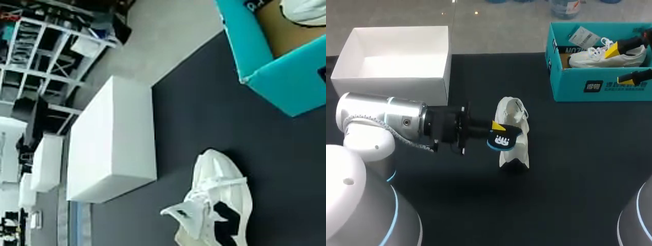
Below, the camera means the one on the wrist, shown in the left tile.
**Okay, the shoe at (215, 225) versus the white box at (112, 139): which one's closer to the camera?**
The shoe is in front.

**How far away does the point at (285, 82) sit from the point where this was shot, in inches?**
Estimated at 13.0 in.

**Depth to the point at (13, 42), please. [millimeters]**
It's about 3045 mm away.

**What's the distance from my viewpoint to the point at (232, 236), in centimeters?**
The depth is 40.1 cm.

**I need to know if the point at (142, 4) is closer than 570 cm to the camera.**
Yep

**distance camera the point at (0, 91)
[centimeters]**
Somewhere near 413.9 cm.

